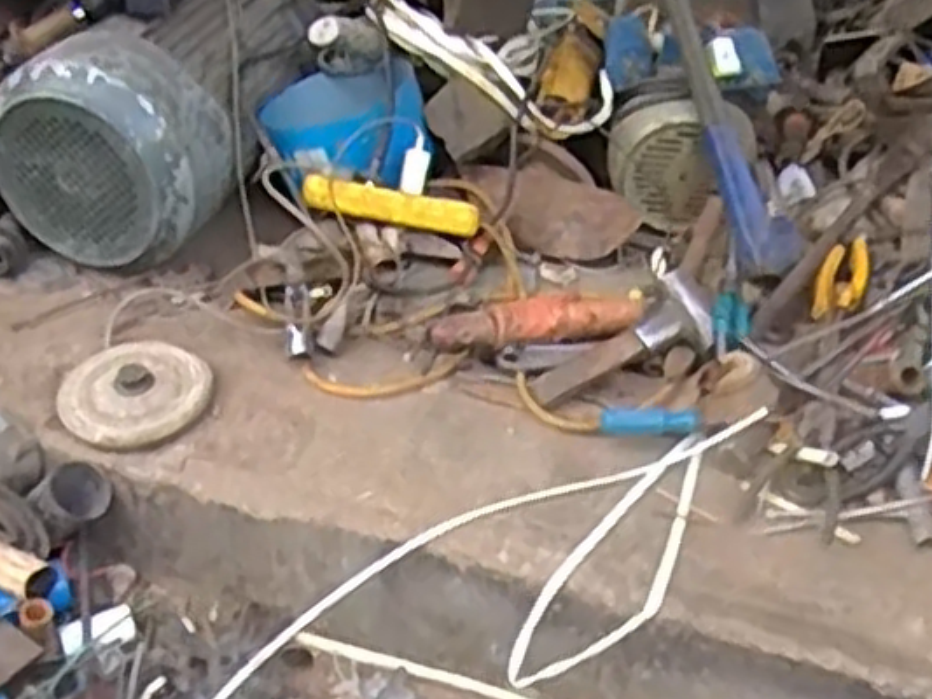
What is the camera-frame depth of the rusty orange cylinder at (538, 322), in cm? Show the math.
Edge pixels: (428, 331), (647, 306)
Real size across the view: about 22.1 cm
Apparent size = sqrt((647 - 428)^2 + (331 - 306)^2) = 220 px
Focal length: about 1120 px
Distance from the camera = focal length * real size / apparent size = 1120 * 22.1 / 220 = 112.5 cm
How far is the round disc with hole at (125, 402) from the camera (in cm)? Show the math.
Edge pixels: (56, 395), (212, 395)
Real size across the view: about 15.5 cm
Apparent size = 212 - 56 = 156 px
Distance from the camera = focal length * real size / apparent size = 1120 * 15.5 / 156 = 111.3 cm
